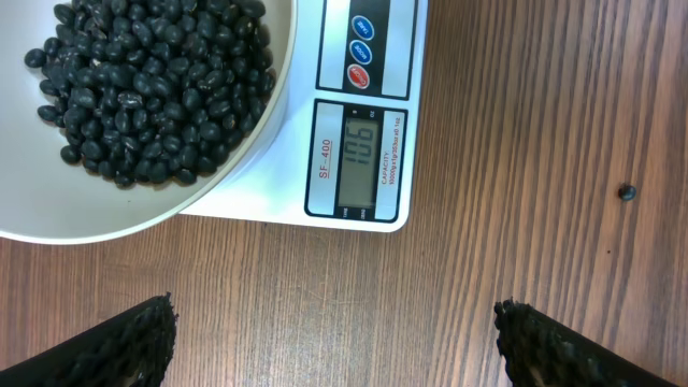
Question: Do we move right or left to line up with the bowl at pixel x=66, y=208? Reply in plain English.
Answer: Measured against the claw, the bowl at pixel x=66, y=208 lies left.

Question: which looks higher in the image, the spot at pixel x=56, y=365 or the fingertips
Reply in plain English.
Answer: In the image, the fingertips appear higher than the spot at pixel x=56, y=365.

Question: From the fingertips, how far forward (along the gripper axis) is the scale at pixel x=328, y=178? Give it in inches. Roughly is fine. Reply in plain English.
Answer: Projected onto the approach axis, the distance from the fingertips to the scale at pixel x=328, y=178 comes to 5 in.

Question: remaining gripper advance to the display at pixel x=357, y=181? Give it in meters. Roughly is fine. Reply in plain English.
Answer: To be level with the display at pixel x=357, y=181, the gripper must still advance 0.12 m.

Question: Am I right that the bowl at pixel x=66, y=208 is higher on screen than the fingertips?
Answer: Yes.

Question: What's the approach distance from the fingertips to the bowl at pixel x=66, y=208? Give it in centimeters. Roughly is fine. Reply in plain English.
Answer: In the gripper's forward direction, the gap from the tips to the bowl at pixel x=66, y=208 measures 6 cm.

